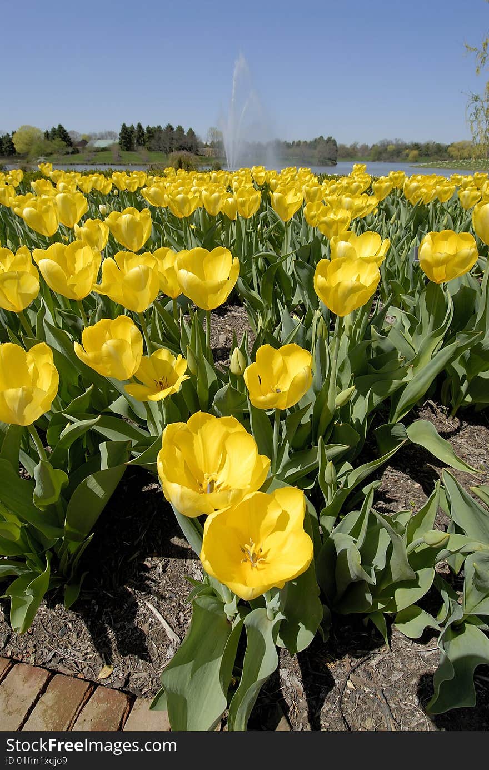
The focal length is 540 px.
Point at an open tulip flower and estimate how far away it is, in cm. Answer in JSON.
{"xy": [258, 542], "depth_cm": 45.4}
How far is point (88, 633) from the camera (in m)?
0.68
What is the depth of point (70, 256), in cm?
77.9
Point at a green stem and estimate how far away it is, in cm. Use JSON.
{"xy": [275, 440], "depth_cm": 63.4}
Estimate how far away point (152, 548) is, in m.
0.78
